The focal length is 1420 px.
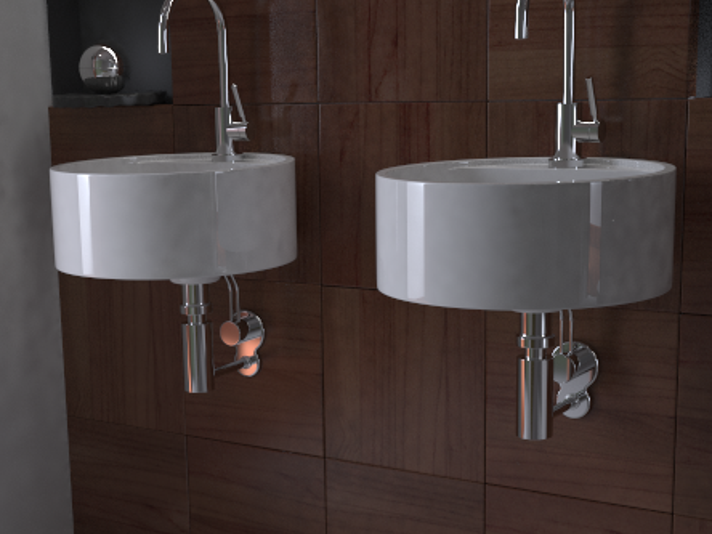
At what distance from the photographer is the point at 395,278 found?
2011mm

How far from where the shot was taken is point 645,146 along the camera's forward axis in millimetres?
2208

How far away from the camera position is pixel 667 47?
2172 millimetres

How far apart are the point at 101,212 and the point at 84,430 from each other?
79 cm

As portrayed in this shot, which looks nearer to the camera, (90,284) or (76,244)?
(76,244)

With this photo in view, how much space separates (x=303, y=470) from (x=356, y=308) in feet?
1.10

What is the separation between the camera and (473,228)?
6.26ft

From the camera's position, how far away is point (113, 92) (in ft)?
8.82

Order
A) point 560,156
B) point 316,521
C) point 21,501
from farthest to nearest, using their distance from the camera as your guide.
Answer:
point 21,501
point 316,521
point 560,156

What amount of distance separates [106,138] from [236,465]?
0.68 m

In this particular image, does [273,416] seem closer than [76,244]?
No

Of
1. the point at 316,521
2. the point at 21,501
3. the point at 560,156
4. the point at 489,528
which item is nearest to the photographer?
the point at 560,156

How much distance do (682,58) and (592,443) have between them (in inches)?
24.0

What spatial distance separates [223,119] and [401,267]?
647 millimetres

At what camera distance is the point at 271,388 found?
2619 millimetres

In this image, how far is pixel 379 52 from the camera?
7.91 feet

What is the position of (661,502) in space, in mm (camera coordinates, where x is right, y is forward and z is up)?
(473, 2272, -369)

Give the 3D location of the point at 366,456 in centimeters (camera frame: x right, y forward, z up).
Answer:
(2, 254, -34)

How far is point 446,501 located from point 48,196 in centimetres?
101

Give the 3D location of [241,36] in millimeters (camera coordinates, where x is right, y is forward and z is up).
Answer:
(-204, 2545, 408)

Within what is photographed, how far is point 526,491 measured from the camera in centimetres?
239

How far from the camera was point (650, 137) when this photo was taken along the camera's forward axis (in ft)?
7.22

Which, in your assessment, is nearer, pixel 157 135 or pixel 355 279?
pixel 355 279
